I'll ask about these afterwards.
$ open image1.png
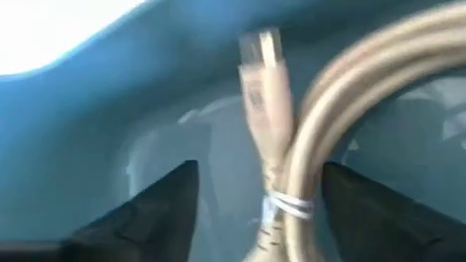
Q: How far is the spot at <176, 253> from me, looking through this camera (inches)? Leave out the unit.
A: 3.2
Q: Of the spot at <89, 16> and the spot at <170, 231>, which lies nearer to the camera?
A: spot at <170, 231>
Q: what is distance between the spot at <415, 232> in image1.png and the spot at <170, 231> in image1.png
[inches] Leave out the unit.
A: 2.0
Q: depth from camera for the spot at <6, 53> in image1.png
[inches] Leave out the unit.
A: 9.8
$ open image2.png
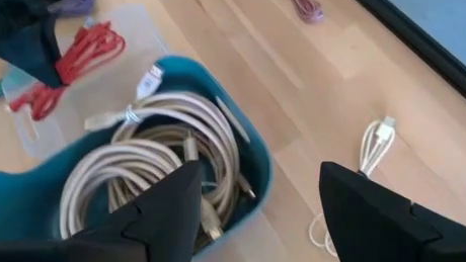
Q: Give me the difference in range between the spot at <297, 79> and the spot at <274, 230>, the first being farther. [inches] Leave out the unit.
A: 2.6
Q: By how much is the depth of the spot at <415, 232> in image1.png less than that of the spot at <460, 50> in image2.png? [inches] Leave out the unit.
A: 50.3
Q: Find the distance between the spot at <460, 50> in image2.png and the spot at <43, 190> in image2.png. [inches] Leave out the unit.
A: 61.4
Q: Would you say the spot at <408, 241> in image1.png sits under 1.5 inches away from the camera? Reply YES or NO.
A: NO
